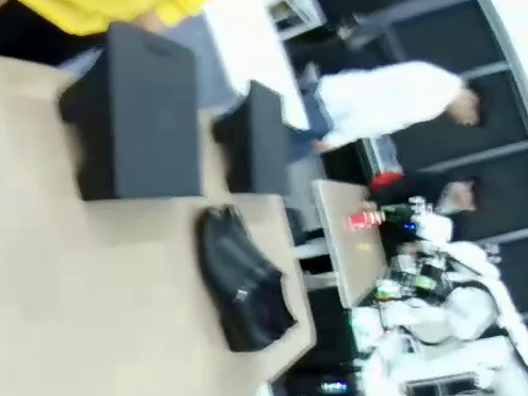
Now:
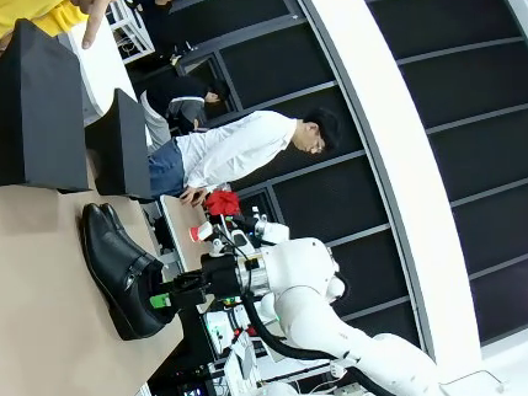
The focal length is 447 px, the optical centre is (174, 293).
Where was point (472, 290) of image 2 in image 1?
out of view
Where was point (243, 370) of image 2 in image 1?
[384, 370]
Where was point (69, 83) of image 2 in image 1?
[180, 82]
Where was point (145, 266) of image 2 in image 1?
[263, 278]
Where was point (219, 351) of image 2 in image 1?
[360, 349]
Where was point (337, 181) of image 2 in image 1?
[507, 174]
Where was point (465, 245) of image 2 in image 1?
out of view
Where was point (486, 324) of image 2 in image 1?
out of view
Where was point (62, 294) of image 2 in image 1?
[162, 307]
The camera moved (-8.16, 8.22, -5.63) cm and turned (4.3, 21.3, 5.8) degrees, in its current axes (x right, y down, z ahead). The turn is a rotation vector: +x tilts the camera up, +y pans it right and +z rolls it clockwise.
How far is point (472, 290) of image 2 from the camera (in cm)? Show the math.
Same point in image 1: out of view, so can't triangulate
Depth: about 398.4 cm
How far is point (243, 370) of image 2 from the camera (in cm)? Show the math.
Same point in image 1: (384, 370)
Lens distortion: too large to triangulate
Depth: about 261.6 cm
